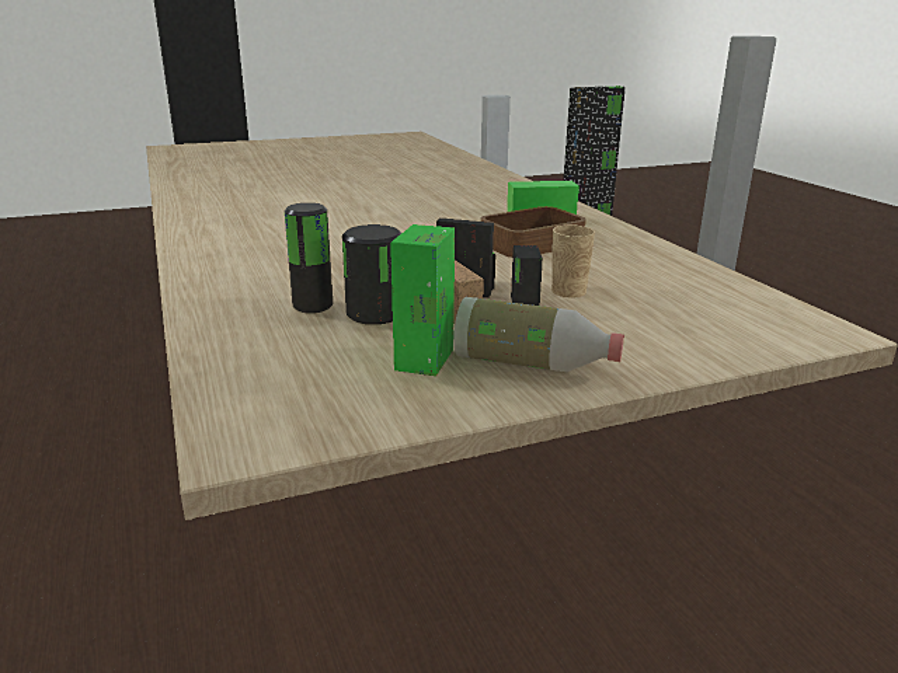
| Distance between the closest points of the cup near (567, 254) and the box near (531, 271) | 29 mm |
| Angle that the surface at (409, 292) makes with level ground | 90 deg |
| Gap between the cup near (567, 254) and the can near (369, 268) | 212 mm |
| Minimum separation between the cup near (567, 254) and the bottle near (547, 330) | 179 mm |
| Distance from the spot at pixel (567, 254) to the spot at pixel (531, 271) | 75 mm |
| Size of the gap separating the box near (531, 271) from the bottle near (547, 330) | 105 mm |
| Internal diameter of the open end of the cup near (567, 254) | 52 mm |
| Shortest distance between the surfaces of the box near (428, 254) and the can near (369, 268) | 69 mm |
